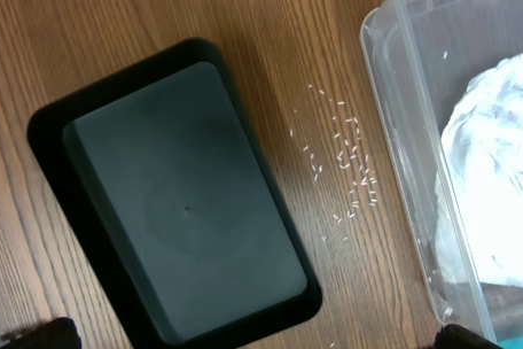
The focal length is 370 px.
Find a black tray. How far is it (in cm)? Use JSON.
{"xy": [145, 144], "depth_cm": 36.4}
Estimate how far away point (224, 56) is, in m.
0.351
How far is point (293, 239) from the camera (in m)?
0.375
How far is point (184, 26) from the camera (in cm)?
34.8
